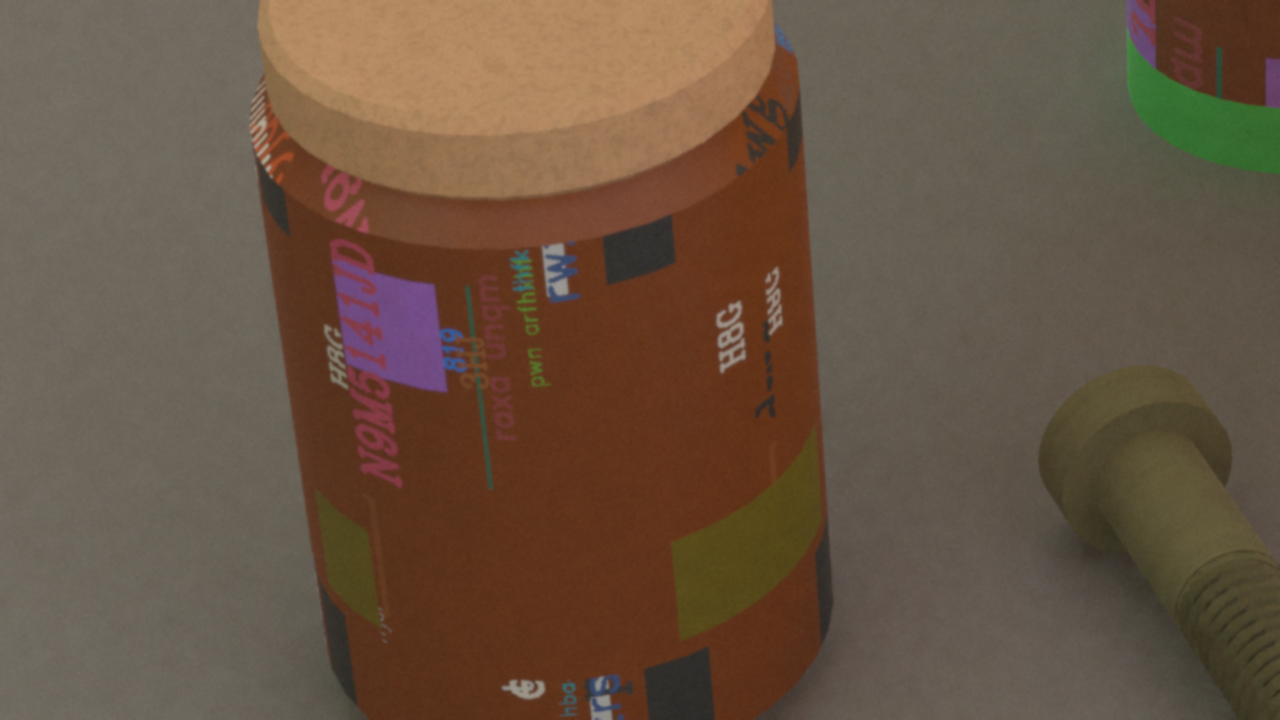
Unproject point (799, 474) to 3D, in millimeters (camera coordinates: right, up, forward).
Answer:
(26, -18, 749)

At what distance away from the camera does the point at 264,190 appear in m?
0.722

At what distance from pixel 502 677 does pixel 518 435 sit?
49 millimetres

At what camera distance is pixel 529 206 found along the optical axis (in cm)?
69.4

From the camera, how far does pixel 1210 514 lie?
2.509 ft

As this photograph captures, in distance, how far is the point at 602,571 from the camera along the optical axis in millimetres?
729

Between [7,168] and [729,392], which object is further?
[7,168]

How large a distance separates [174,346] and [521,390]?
17.7cm

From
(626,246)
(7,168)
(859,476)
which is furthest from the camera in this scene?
(7,168)

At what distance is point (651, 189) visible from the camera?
697 mm

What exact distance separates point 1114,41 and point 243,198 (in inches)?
6.99

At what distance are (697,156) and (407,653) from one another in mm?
102

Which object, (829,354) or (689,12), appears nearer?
(689,12)

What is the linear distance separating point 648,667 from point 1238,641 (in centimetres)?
9.4

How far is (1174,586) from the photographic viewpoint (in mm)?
759

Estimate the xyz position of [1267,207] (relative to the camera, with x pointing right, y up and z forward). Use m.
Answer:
(0.119, 0.029, 0.881)

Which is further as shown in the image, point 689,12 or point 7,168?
point 7,168

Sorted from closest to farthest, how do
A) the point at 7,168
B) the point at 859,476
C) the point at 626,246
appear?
the point at 626,246 < the point at 859,476 < the point at 7,168

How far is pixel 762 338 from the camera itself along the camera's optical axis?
2.377 ft

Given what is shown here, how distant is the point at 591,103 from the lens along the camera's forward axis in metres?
0.687

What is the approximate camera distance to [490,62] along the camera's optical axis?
0.698 meters

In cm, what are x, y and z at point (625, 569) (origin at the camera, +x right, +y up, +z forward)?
(-0.2, -3.3, 73.0)

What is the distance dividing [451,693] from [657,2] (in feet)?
0.394
